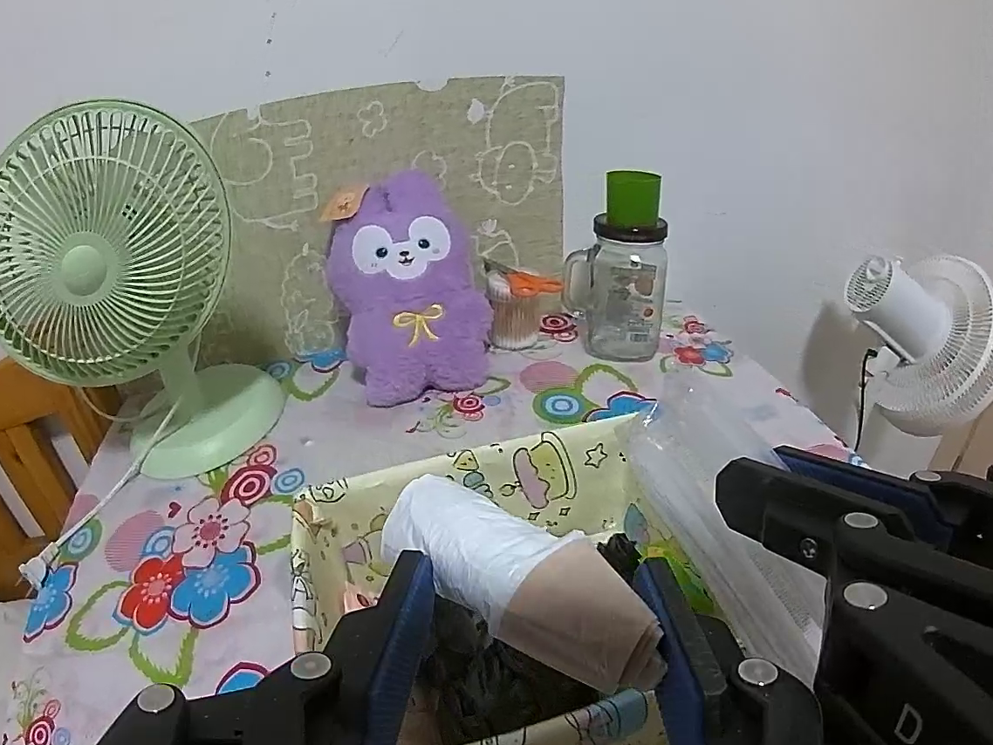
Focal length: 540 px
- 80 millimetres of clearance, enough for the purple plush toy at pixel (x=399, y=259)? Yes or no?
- no
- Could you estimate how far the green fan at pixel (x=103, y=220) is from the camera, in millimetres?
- 244 millimetres
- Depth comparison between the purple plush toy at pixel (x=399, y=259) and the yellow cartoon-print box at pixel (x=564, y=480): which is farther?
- the purple plush toy
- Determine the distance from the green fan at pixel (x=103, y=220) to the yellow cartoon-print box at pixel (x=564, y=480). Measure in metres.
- 0.338 metres
